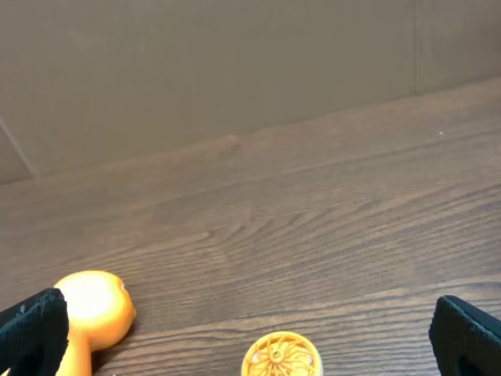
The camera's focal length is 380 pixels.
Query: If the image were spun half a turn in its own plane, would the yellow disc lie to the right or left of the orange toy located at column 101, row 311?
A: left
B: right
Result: A: left
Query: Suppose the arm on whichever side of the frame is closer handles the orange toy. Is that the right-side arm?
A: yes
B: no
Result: B: no
